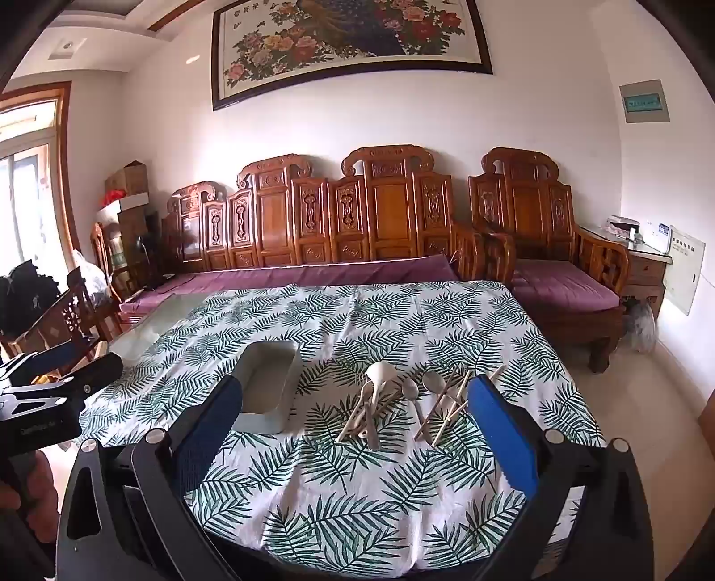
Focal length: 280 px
Operator: How much further from the lens than the spot at pixel (527, 345) is the spot at pixel (463, 173)? Reply in plain English.
Robot: I'd say 0.83 m.
Operator: From where this photo was taken, how far away is the spot at pixel (332, 266)? Reply in plain English.
Robot: It's roughly 1.49 m from the lens.
Operator: Between the spot at pixel (463, 173) and the spot at pixel (540, 219), what's the distance? Reply in plain English.
Robot: That's roughly 0.53 m.
Operator: Measure the spot at pixel (373, 477) to the spot at pixel (406, 428), straight line. Reply in plain English.
Robot: Roughly 0.10 m.
Operator: please estimate depth for the spot at pixel (373, 477)
Reply in plain English.
Robot: 0.33 m, roughly.
Operator: Which is further into the scene, the spot at pixel (406, 428) or the spot at pixel (540, 219)? Reply in plain English.
Robot: The spot at pixel (540, 219) is deeper.
Operator: Depth to the spot at pixel (539, 170), please. Reply in plain English.
Robot: 1.22 m, roughly.
